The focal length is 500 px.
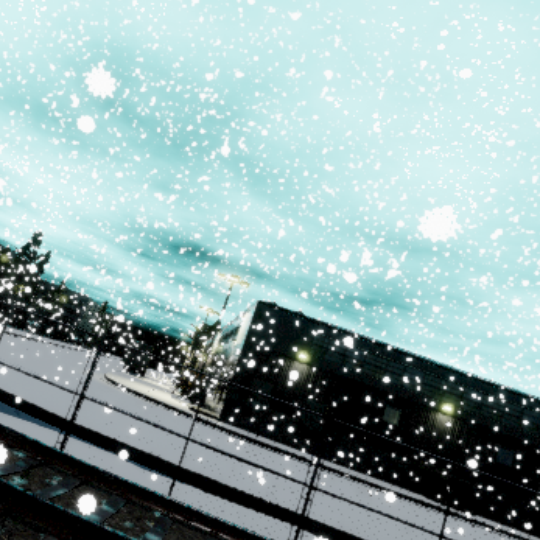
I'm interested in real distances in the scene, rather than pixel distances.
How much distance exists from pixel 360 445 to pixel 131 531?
28249 mm

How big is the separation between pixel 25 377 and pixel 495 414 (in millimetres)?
29309

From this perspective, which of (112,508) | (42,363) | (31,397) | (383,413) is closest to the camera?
(112,508)

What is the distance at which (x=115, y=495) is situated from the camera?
20.4ft

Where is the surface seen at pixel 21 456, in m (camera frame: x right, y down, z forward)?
(-3.51, 2.65, 6.46)

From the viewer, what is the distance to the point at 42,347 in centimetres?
4446

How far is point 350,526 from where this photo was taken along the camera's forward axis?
436 inches

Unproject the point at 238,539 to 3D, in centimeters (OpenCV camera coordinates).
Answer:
(-44, 349, 637)

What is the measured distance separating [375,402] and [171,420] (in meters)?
15.0

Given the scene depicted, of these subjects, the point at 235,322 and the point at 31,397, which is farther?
the point at 235,322

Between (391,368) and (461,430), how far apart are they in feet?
18.2

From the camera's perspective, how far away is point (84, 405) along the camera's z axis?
46.0 feet

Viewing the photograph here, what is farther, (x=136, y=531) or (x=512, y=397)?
(x=512, y=397)

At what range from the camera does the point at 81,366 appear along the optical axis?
37548 mm

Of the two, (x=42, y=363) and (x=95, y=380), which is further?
(x=95, y=380)

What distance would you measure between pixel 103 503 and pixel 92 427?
5293mm

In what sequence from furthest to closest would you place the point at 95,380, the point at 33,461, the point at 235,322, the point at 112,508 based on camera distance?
the point at 235,322 > the point at 95,380 > the point at 33,461 > the point at 112,508

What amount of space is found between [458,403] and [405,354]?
14.8 feet

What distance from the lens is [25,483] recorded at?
554cm

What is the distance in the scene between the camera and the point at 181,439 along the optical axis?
14.6 metres

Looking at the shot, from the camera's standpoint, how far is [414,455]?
32257 mm

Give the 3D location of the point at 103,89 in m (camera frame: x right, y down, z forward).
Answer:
(-0.83, -0.88, 2.36)

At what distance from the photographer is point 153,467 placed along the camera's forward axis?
10127mm
